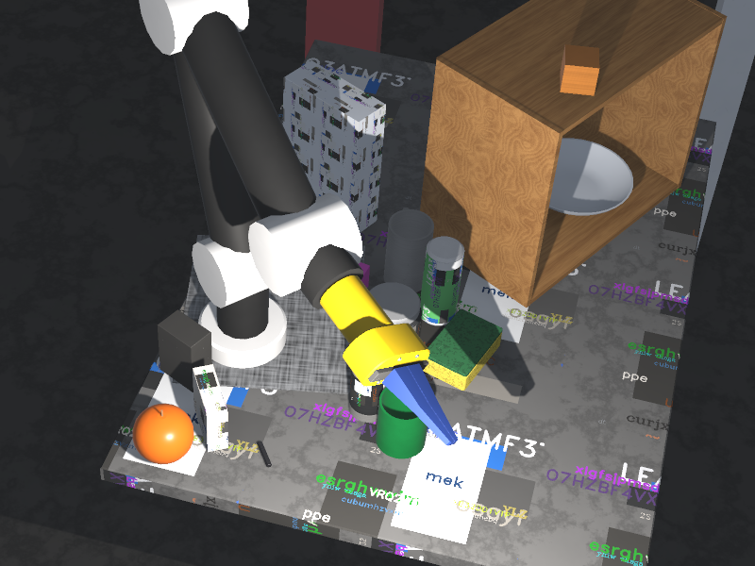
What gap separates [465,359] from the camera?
2.04 metres

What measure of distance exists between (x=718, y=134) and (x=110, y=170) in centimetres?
142.7

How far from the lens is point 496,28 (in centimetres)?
208.7

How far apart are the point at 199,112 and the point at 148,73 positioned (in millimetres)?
2063

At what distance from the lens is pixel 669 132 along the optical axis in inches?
91.39

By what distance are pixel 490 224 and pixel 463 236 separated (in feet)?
0.22

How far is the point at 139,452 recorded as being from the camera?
6.222 feet

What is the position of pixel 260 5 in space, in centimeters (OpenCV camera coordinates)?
(-32.0, -76.3, 408.3)

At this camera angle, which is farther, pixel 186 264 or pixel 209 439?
pixel 186 264

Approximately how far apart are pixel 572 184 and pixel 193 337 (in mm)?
708

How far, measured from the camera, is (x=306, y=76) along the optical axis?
2.15 metres

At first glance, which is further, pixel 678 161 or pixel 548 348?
pixel 678 161

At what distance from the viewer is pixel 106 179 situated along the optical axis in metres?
3.54

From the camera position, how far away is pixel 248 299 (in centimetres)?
198.2

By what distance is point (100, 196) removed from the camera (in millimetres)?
3497

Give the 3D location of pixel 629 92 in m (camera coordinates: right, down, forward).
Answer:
(0.396, -0.299, 2.340)
